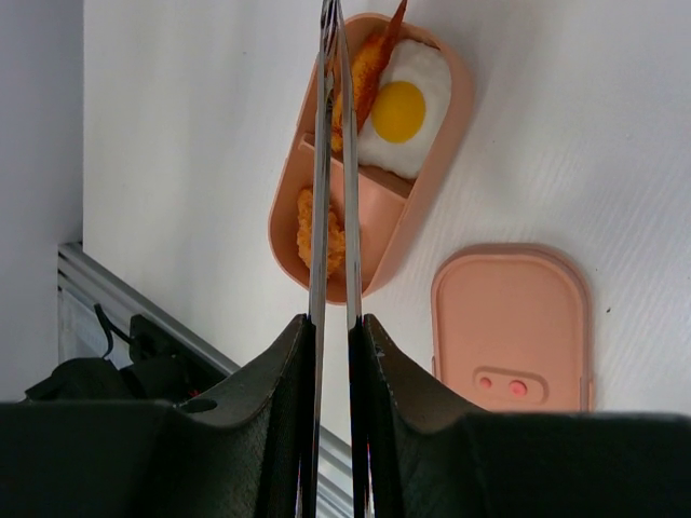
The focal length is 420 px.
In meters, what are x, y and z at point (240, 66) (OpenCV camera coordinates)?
(-0.092, -0.172, 0.367)

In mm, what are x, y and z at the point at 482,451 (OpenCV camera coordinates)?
(10, 14, 32)

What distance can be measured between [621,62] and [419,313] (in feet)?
0.64

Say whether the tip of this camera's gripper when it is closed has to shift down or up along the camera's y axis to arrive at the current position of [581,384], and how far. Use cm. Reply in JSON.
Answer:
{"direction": "down", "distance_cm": 5.5}

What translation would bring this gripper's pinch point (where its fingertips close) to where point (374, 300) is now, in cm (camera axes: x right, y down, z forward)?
(2.7, 1.0, 18.9)

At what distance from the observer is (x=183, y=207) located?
0.45m

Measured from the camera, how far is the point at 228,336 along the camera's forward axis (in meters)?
0.45

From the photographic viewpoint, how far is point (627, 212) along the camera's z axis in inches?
9.18

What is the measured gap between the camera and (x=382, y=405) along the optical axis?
0.07 metres

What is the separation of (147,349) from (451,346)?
0.39 m

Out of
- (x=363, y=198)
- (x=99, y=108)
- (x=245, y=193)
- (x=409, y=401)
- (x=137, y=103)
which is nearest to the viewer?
(x=409, y=401)

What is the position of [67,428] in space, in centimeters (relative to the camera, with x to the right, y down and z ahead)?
(-2.1, 1.3, 3.2)

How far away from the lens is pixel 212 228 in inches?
16.97

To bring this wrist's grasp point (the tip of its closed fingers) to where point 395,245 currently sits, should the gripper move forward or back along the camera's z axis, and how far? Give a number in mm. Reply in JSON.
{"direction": "forward", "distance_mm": 140}

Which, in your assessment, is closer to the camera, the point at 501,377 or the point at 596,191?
the point at 596,191

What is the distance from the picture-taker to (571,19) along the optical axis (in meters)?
0.23

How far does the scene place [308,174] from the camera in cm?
32.4

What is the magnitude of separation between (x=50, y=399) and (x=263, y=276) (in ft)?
0.74

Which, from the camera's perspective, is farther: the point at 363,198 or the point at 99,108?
the point at 99,108

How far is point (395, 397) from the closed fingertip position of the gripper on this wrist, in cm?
7.3

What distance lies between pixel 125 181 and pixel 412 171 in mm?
378

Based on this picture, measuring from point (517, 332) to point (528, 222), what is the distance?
7.1cm

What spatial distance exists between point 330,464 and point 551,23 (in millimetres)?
389

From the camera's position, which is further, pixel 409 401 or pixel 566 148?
pixel 566 148

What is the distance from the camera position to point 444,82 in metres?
0.26

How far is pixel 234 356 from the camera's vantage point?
45.3 cm

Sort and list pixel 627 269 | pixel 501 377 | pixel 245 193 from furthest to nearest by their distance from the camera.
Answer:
1. pixel 245 193
2. pixel 501 377
3. pixel 627 269
